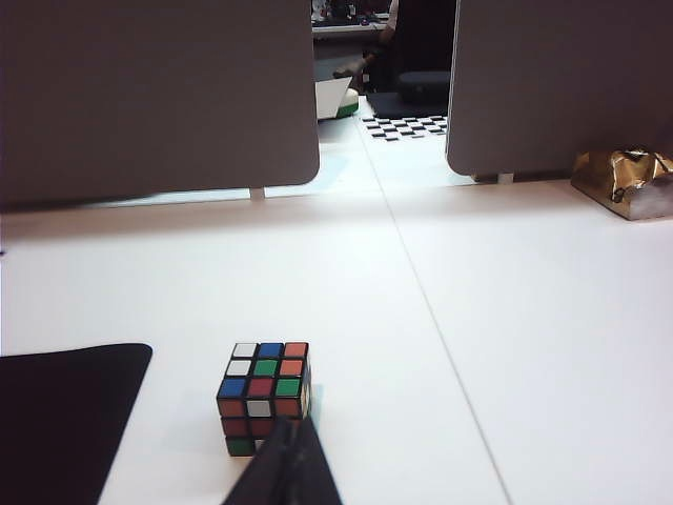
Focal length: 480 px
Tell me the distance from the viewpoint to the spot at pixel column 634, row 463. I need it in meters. About 0.331 m
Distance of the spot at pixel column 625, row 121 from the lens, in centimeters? About 73.3 cm
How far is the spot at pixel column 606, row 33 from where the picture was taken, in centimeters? About 66.4 cm
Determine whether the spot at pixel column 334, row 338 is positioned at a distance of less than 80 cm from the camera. Yep
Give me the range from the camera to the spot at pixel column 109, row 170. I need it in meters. About 0.711 m
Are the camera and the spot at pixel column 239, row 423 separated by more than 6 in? Yep
